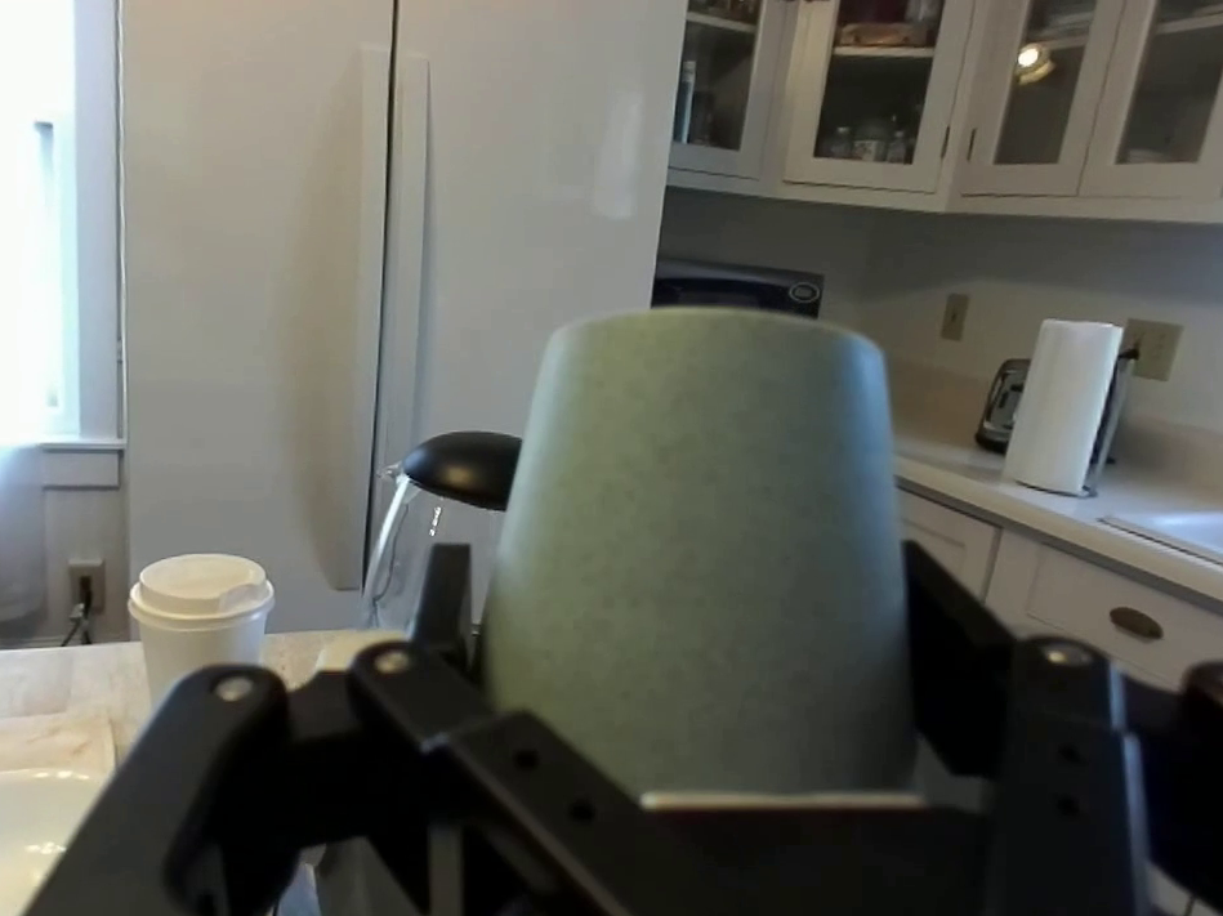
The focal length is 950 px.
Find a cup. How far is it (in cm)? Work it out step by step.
Location: (201, 594)
Edges: (139, 637), (272, 604)
Size in the image = sqrt((272 - 139)^2 + (637 - 604)^2) = 137 px
Actual size ≈ 8.0 cm
Depth = focal length * actual size / size in the image = 950 * 8.0 / 137 = 55.5 cm
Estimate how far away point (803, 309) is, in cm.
201.7
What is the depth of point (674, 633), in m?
0.120
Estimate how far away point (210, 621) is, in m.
0.565
